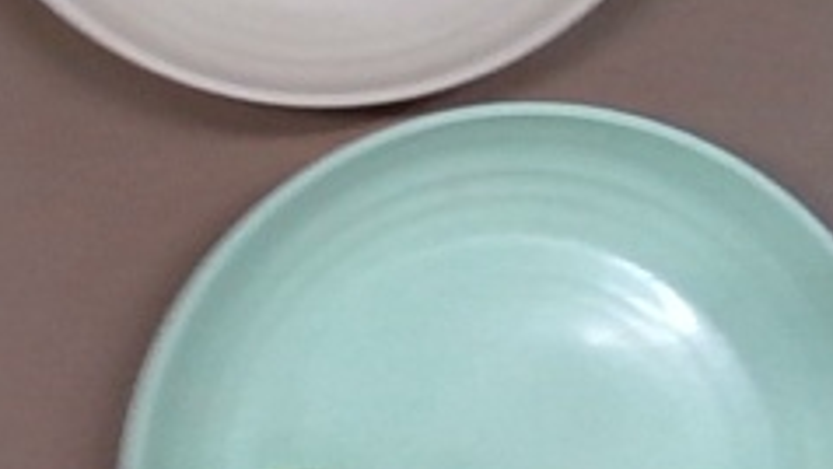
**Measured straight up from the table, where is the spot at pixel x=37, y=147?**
0.0 cm

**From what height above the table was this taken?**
35.4 cm

